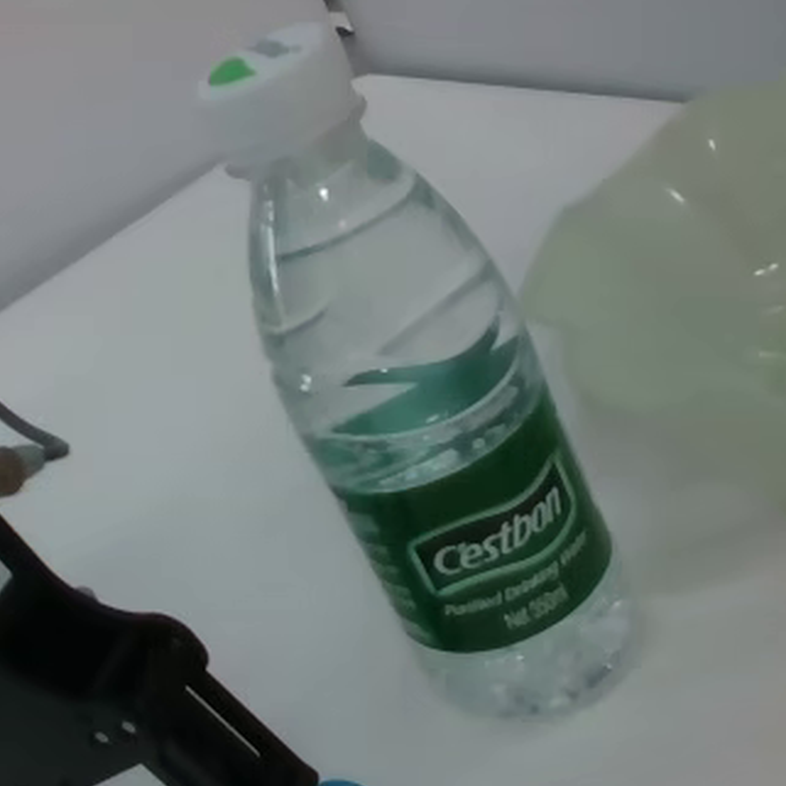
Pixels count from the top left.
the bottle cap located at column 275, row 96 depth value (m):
0.303
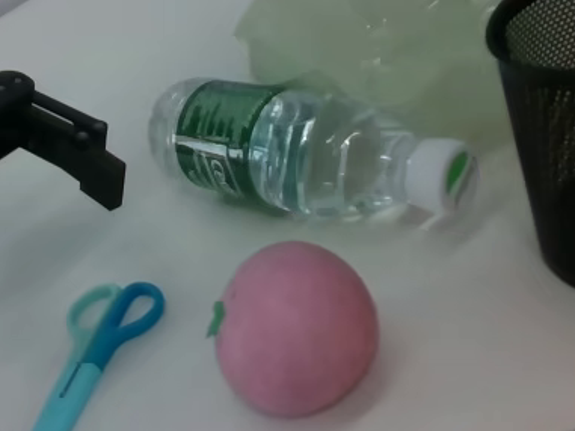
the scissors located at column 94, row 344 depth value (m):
0.430
